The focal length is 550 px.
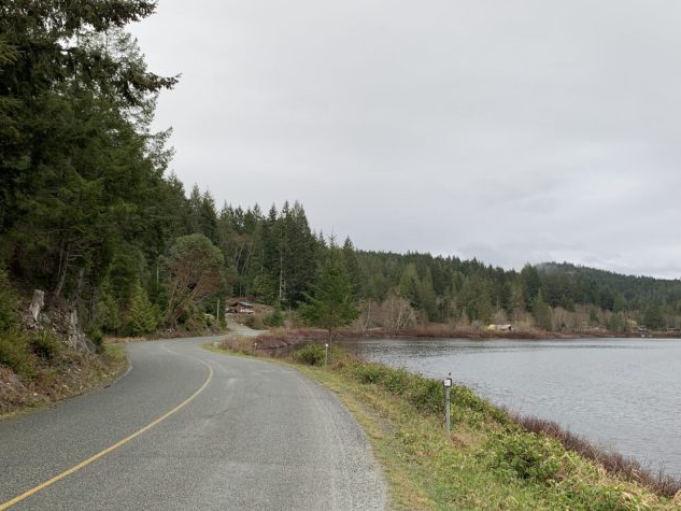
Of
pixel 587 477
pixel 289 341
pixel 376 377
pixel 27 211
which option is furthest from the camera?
pixel 289 341

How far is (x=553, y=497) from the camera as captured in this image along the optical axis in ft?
28.1

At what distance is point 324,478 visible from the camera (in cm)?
775

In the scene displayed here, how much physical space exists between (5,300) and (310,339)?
5766 centimetres

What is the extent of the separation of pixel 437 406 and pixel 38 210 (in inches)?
516

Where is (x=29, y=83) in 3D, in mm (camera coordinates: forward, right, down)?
(11539, -6706, -3709)

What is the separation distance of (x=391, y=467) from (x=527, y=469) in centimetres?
270

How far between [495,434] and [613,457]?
4394mm

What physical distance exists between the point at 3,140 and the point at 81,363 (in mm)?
10394

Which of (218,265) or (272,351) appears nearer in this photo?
(272,351)

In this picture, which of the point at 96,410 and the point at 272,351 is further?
the point at 272,351

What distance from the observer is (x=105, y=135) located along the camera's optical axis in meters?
20.0

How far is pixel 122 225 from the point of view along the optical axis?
22.6 metres

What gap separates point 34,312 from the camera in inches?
759

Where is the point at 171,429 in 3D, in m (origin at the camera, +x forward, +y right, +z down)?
(10.54, -3.29, 3.39)

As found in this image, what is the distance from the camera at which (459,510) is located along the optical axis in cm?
700

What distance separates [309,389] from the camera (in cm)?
1945

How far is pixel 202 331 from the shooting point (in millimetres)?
68853

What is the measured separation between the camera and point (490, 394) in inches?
1112

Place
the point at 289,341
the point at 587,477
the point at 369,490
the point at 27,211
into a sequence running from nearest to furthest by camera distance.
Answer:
the point at 369,490 < the point at 587,477 < the point at 27,211 < the point at 289,341

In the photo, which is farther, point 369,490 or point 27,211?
point 27,211

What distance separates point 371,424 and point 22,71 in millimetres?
10978

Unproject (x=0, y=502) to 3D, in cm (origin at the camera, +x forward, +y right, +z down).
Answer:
(579, -369, 269)
